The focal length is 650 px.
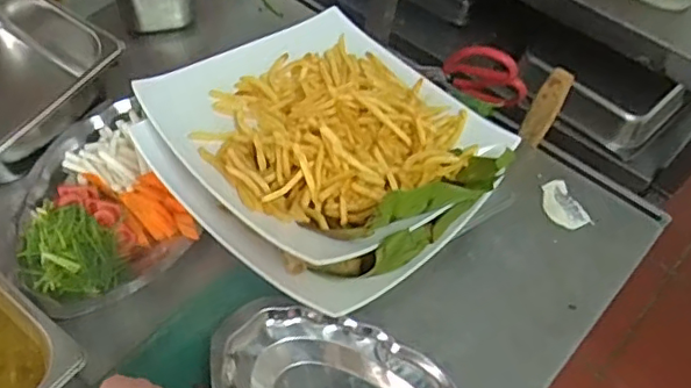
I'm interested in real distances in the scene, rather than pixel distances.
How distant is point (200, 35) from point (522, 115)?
58.2 cm

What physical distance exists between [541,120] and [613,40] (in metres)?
0.502

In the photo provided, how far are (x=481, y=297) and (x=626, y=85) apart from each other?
0.881 metres

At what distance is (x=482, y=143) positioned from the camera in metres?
0.903

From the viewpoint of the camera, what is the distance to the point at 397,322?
0.851 meters

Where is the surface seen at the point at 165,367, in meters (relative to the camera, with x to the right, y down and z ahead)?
(-0.214, 0.207, 0.743)

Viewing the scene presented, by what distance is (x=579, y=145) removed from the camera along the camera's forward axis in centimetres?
154.4

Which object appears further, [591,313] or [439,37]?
[439,37]

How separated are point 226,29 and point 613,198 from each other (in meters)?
0.710

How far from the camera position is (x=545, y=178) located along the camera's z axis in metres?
1.039

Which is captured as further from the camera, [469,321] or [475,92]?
[475,92]

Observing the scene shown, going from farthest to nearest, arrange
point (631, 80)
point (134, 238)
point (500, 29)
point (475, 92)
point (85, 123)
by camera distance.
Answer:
1. point (500, 29)
2. point (631, 80)
3. point (475, 92)
4. point (85, 123)
5. point (134, 238)

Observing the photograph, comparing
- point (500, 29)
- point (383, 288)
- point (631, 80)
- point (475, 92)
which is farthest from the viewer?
point (500, 29)

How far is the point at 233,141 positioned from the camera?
813mm

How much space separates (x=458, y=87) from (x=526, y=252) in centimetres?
33.5

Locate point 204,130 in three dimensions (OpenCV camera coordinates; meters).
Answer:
(-0.180, -0.079, 0.822)

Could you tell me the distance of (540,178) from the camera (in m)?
1.035

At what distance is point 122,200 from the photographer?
0.869 meters

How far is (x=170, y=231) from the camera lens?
0.852 meters

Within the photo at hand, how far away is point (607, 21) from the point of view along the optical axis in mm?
1362

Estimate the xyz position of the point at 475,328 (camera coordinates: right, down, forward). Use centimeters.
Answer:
(16.3, 17.2, 84.2)

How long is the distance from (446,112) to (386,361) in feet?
1.172
